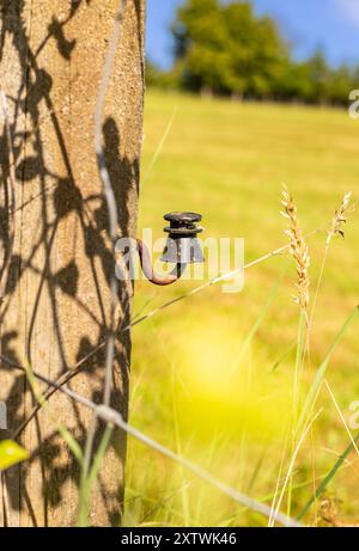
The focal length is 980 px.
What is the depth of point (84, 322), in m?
0.812
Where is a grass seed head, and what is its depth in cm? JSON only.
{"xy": [297, 250], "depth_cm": 75.8}
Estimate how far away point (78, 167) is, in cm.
78.6
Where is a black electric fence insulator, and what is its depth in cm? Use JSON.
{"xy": [183, 239], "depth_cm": 83.9}
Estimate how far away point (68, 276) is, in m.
0.801
